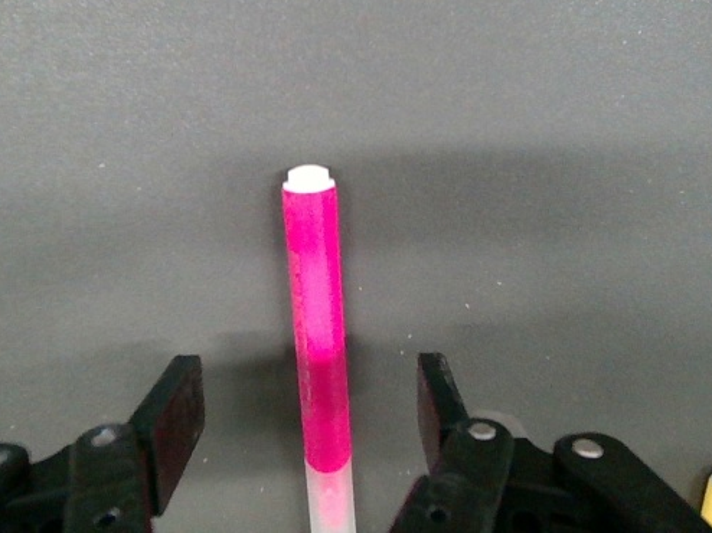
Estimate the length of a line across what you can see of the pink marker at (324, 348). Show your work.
Actual size ≈ 1.5 cm
Opposite edges: (296, 350), (346, 347)
Size in the image = sqrt((346 - 296)^2 + (350 - 347)^2) = 50 px
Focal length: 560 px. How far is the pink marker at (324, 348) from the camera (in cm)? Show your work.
Distance from the camera = focal length * actual size / size in the image = 560 * 1.5 / 50 = 16.8 cm
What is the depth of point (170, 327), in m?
0.174
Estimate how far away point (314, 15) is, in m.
0.161
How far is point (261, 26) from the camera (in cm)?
16.0
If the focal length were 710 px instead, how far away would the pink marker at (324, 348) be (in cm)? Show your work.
Distance from the camera = focal length * actual size / size in the image = 710 * 1.5 / 50 = 21.3 cm
